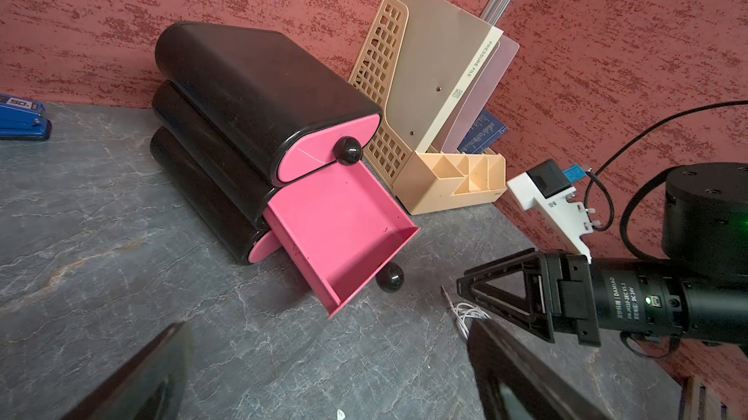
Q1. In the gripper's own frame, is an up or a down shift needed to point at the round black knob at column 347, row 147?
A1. Down.

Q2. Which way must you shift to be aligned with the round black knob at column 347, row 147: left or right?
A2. right

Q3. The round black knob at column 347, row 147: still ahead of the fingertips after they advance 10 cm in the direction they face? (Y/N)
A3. Y.

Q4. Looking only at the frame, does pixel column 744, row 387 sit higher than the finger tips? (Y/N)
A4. N.

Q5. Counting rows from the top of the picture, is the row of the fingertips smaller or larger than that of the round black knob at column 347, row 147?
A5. Larger.

